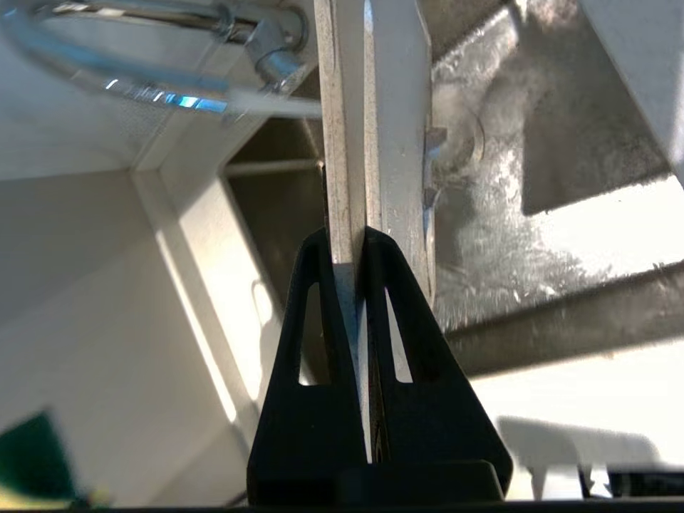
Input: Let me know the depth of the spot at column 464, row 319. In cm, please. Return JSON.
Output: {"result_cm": 72.0}
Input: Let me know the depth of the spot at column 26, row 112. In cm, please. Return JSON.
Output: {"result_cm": 57.5}
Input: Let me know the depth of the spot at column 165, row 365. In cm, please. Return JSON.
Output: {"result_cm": 77.2}
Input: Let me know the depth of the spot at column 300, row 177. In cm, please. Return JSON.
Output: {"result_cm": 85.4}
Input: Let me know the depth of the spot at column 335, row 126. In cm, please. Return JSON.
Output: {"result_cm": 11.3}
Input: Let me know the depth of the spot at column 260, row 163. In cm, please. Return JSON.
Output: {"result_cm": 78.4}
